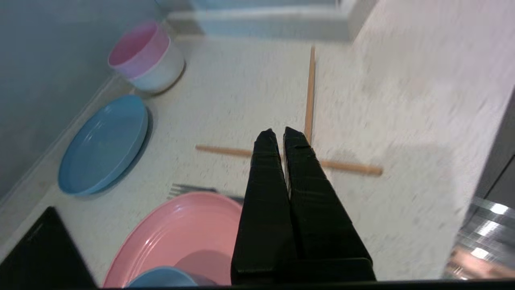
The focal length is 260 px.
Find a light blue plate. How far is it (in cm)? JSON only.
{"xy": [106, 143], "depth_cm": 51.4}
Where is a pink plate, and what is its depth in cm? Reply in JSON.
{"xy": [183, 238], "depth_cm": 30.5}
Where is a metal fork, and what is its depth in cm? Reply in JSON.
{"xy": [181, 187], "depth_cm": 36.3}
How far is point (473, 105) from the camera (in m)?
0.241
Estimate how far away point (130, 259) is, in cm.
31.1
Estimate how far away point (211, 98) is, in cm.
43.6
